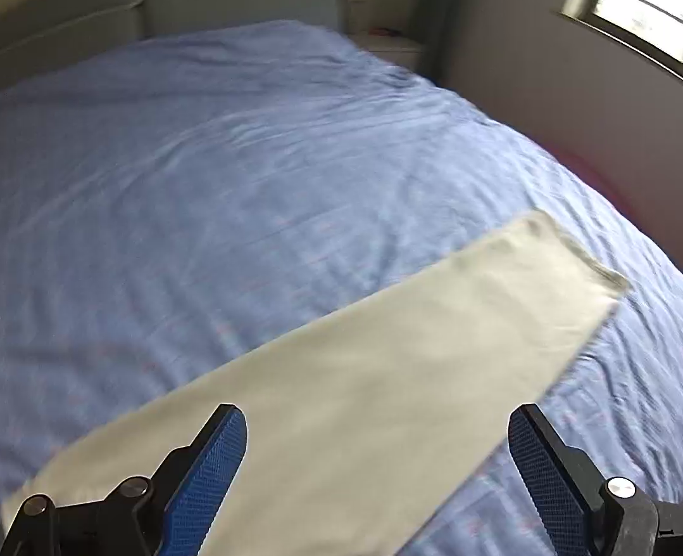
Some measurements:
Operator: What's the depth to the grey headboard at (142, 15) in centimetres?
Robot: 115.2 cm or so.
Operator: Let me know the depth of the blue flowered bedsheet at (161, 205). (in centimetres)
Robot: Roughly 60.5 cm.
Operator: How far into the scene is the surface at (68, 299), counting from the camera in centimetres?
Robot: It's 46.1 cm away.
Operator: Give the depth of the surface at (559, 282) relative to the camera. (in centimetres)
Robot: Estimated at 56.5 cm.
Operator: Report the depth value at the surface at (469, 420). (in centimetres)
Robot: 39.5 cm.
Operator: Tell me which of the surface at (106, 441) and the surface at (626, 99) sits nearer to the lens.
Robot: The closer one is the surface at (106, 441).
